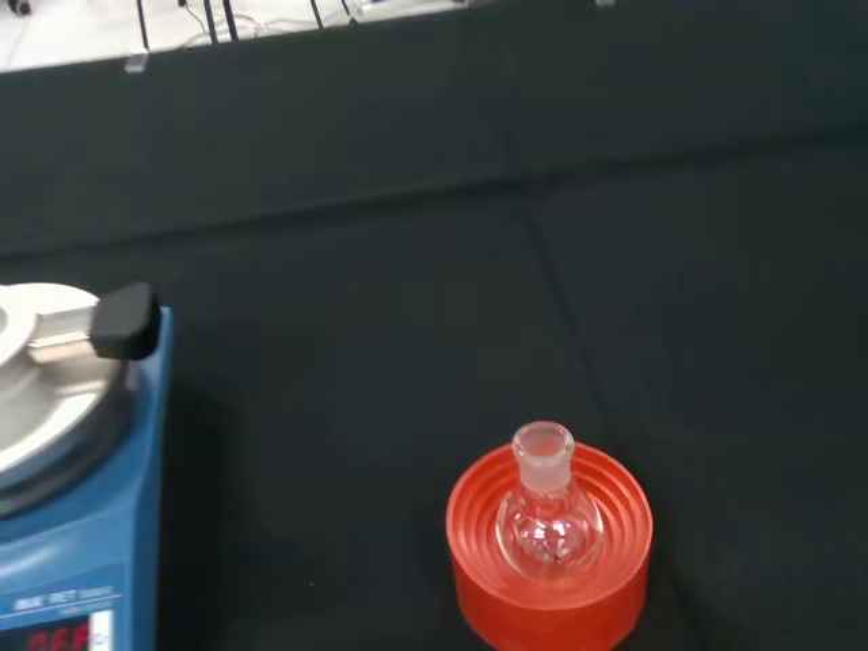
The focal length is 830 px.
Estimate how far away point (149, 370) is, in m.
0.46
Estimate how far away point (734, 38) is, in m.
0.80
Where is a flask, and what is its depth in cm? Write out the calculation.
Pixel: (545, 521)
Opposite edges: (508, 493), (599, 513)
Size in the image = sqrt((599 - 508)**2 + (513 - 493)**2) = 93 px
Real size ~ 4.2 cm
Distance from the camera = focal length * real size / size in the image = 830 * 4.2 / 93 = 37.5 cm
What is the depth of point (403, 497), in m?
0.46
